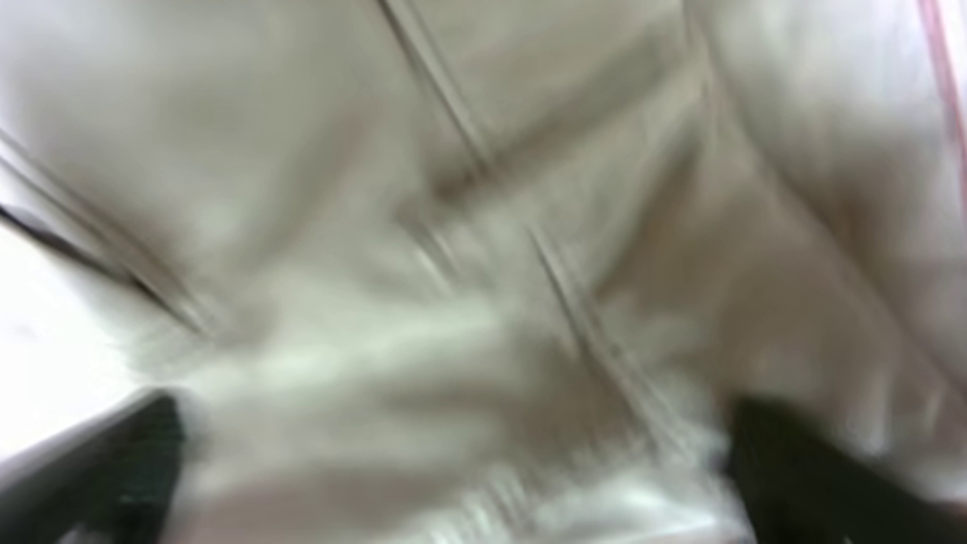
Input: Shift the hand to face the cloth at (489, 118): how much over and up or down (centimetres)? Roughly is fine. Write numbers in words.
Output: one centimetre to the right, three centimetres up
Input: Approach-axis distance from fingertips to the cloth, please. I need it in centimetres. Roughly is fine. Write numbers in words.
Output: five centimetres
